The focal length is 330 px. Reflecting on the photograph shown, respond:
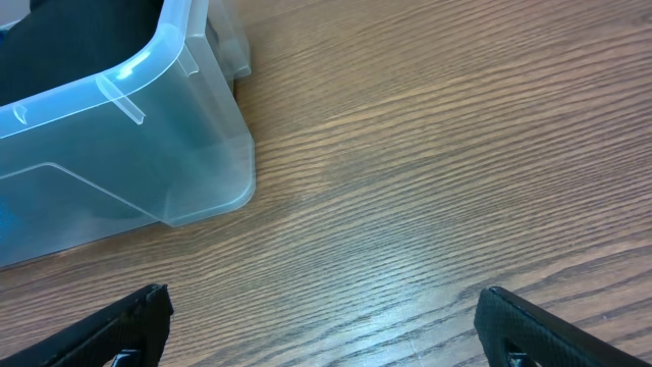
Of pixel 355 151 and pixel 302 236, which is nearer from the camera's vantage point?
pixel 302 236

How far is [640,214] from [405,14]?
10.69 inches

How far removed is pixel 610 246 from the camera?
0.583 ft

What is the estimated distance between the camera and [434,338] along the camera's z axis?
0.571 feet

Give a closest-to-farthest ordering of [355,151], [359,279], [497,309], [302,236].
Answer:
[497,309] → [359,279] → [302,236] → [355,151]

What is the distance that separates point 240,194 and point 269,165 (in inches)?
1.44

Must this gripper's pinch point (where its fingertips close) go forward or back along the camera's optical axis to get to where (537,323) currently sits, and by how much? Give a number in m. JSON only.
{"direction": "back", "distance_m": 0.025}

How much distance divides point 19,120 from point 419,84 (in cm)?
26.6

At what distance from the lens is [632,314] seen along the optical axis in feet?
0.52

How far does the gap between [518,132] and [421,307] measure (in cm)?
14.3

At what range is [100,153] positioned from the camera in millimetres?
179

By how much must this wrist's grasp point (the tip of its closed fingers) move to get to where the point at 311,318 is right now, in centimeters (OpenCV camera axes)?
(-0.7, 4.6, 10.1)

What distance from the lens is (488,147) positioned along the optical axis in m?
0.23

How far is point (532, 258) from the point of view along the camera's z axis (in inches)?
7.24

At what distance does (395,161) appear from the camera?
245mm

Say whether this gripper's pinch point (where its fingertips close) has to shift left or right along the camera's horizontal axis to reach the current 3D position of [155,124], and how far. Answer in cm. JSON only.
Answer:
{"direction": "left", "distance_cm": 8.7}

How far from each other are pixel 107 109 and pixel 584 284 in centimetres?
25.2

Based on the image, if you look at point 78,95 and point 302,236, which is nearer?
point 78,95

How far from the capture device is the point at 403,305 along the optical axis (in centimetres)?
18.7

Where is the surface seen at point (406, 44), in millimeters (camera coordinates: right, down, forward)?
(81, -133, 319)

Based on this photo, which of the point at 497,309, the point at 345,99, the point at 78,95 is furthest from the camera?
the point at 345,99

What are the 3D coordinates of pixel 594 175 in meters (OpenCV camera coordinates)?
(0.167, -0.004, 0.201)

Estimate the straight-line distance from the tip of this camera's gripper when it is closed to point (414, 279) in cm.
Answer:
11.5

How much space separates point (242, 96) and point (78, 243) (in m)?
0.20

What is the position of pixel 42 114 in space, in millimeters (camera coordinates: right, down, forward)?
(-127, -31, 148)

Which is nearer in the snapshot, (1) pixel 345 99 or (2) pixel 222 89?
(2) pixel 222 89

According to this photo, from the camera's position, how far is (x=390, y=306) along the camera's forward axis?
189 millimetres
